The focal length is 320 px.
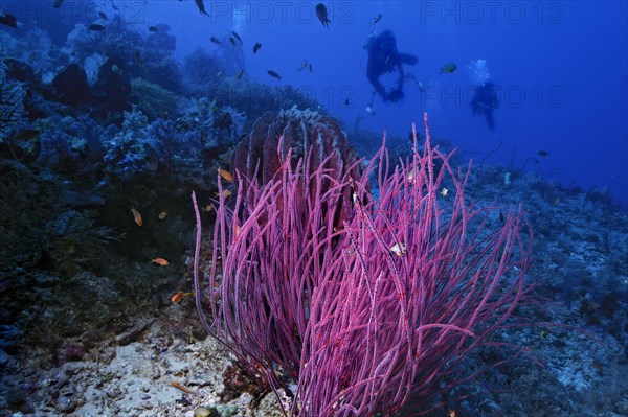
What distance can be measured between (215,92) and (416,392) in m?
13.5

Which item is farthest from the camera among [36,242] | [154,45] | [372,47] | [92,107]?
[154,45]

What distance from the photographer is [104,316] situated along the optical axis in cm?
266

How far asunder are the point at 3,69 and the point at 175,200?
11.8 feet

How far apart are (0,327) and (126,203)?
5.16 feet

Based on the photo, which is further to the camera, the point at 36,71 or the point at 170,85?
the point at 170,85

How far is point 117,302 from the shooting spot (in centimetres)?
280

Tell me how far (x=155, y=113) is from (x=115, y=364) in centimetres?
800

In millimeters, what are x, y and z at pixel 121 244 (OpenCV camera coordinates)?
(-2041, 378, 3447)

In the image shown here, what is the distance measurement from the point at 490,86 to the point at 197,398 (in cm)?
1420

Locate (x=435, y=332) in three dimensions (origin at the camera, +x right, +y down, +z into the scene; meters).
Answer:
(0.79, 0.81, 2.11)

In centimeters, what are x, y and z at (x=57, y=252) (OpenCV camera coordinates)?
(-221, 38, 279)

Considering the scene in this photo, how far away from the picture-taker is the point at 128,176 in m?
3.65

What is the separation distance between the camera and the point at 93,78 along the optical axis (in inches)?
320

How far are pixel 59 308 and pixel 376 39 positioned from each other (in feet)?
39.1

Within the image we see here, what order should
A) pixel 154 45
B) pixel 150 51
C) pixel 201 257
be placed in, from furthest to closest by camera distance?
pixel 154 45, pixel 150 51, pixel 201 257

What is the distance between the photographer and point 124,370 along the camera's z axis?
2.37 m

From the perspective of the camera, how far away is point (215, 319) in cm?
211

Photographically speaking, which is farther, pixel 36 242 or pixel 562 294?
pixel 562 294

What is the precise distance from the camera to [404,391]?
2020 millimetres

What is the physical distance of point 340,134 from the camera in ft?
11.0

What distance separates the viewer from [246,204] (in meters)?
2.50
